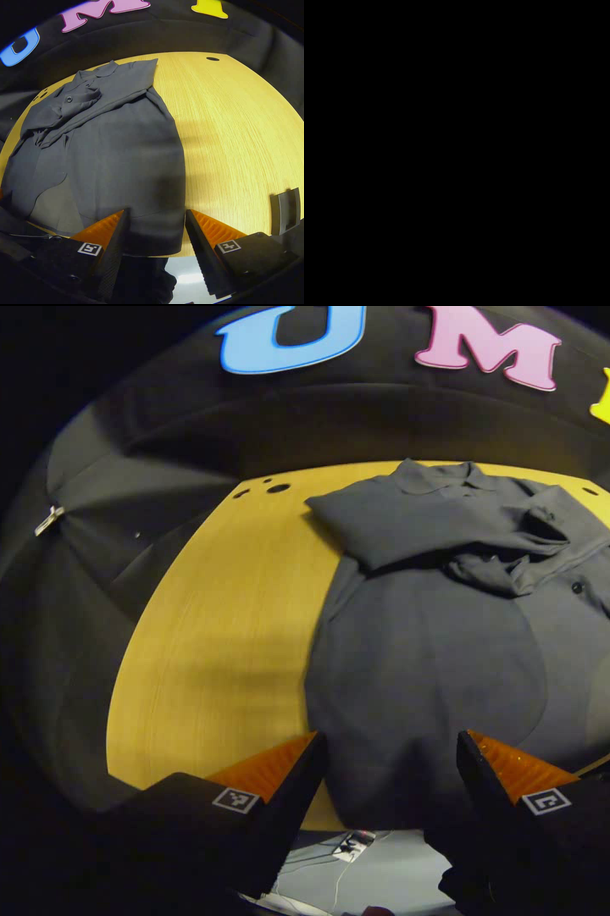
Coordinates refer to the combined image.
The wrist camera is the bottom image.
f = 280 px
(1) Who is nearer to the camera, the garment @ <437, 661> or the point at <303, 601>? Answer in a sentence.
Solution: Between the garment @ <437, 661> and the point at <303, 601>, the one that comes first in depth is the garment @ <437, 661>.
(2) Who is nearer to the camera, the point at <588, 590> or the point at <509, 771>? Answer in a sentence.
Solution: Between the point at <588, 590> and the point at <509, 771>, the one that comes first in depth is the point at <509, 771>.
(3) Who is nearer to the camera, the point at <195, 695> or the point at <556, 721>? Answer in a sentence.
Solution: Between the point at <195, 695> and the point at <556, 721>, the one that comes first in depth is the point at <556, 721>.
(4) Who is nearer to the camera, the point at <381, 593> or the point at <215, 712>? Answer in a sentence.
Solution: Between the point at <381, 593> and the point at <215, 712>, the one that comes first in depth is the point at <215, 712>.
